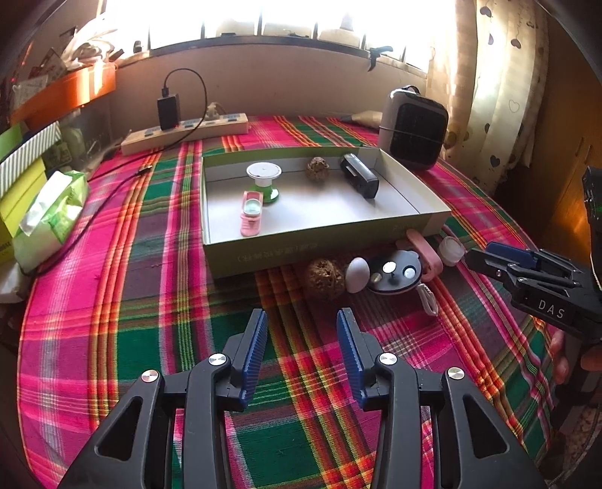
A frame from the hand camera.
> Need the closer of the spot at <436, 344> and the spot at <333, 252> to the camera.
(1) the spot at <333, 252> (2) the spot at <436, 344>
(2) the spot at <436, 344>
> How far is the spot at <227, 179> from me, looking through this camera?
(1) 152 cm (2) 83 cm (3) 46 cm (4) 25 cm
(4) 25 cm
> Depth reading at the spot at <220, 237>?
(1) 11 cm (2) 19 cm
(2) 19 cm
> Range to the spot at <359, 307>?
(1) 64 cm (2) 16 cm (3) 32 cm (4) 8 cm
(2) 16 cm
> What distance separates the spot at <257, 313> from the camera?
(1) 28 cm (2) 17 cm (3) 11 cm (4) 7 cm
(3) 11 cm
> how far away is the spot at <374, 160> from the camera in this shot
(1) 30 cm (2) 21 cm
(1) 30 cm
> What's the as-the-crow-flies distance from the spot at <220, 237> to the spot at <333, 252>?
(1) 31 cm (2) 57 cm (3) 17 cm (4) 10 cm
(4) 10 cm
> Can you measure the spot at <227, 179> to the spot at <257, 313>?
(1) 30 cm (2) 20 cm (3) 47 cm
(2) 20 cm
